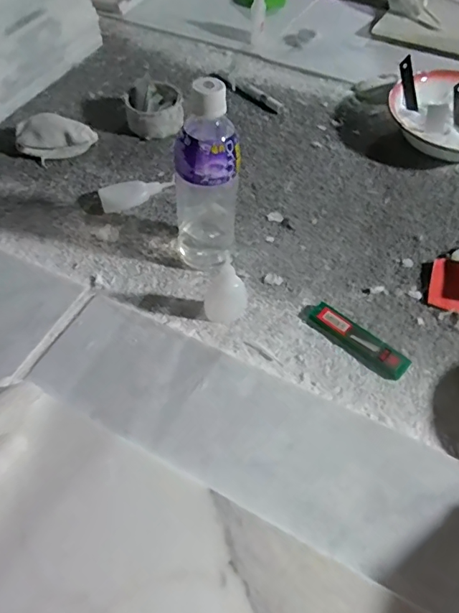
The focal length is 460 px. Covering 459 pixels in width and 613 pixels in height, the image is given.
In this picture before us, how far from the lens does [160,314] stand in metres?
0.507

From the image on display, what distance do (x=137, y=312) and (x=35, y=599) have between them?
0.879 ft

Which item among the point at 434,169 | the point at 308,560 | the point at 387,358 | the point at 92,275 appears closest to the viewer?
the point at 308,560

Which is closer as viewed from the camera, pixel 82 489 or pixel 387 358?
pixel 82 489

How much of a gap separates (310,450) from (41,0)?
0.737 metres

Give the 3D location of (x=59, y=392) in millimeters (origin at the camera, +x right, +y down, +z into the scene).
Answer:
(-162, 83, 442)

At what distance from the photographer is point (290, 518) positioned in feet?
1.263

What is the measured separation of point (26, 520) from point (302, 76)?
2.466ft

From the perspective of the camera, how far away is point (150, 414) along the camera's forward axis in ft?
1.418

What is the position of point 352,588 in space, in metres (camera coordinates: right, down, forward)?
(0.091, 0.209, 0.344)

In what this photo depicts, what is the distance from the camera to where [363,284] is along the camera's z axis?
54.3cm

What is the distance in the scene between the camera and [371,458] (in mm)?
417

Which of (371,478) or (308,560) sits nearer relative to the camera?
(308,560)

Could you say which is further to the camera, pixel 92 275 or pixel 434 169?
pixel 434 169

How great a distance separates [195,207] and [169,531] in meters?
0.328

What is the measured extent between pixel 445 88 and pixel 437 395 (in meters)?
0.494

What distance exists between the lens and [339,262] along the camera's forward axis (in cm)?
56.1

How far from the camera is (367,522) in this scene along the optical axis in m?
0.386

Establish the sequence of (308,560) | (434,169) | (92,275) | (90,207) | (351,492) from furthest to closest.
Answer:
(434,169), (90,207), (92,275), (351,492), (308,560)

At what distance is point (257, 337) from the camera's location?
1.623 feet

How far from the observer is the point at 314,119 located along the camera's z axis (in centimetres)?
71.5

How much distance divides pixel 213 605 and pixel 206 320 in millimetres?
265

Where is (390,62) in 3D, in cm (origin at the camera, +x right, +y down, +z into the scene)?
(28.3, -42.8, 81.5)
